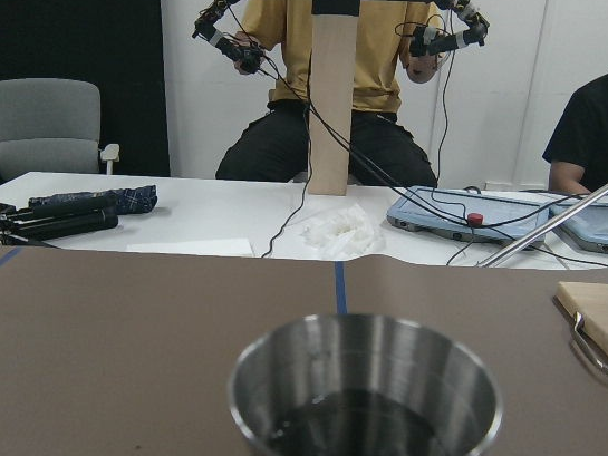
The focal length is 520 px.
The spot at 79,78 or the spot at 456,299: which one is farther away from the camera?
The spot at 79,78
The spot at 116,217 or the spot at 215,7: which one is farther away from the camera?
The spot at 215,7
The spot at 306,213 or the spot at 117,71: which one is farther away from the camera?
The spot at 117,71
Could you estimate how far the spot at 508,166 is from the camera in metres?
2.53 m
